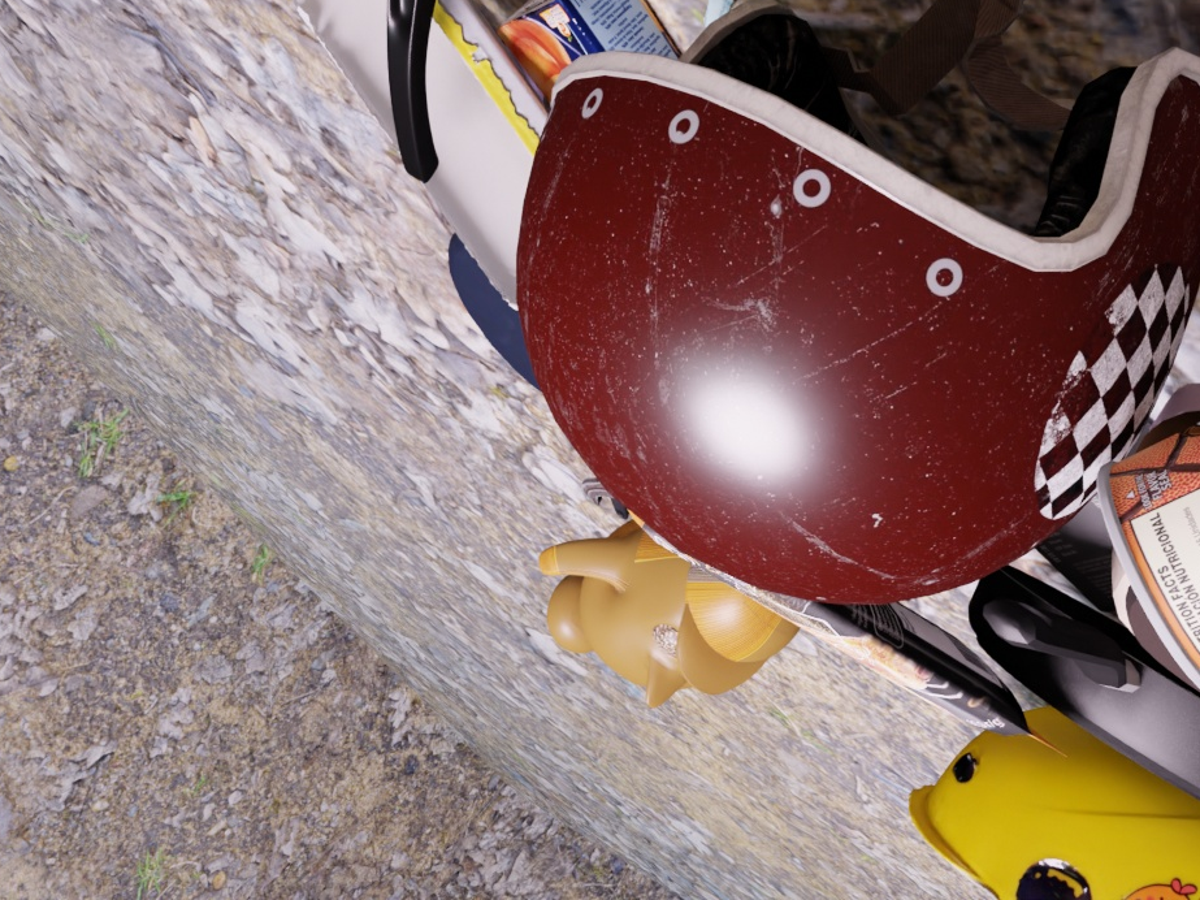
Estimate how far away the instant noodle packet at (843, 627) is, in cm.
55.5
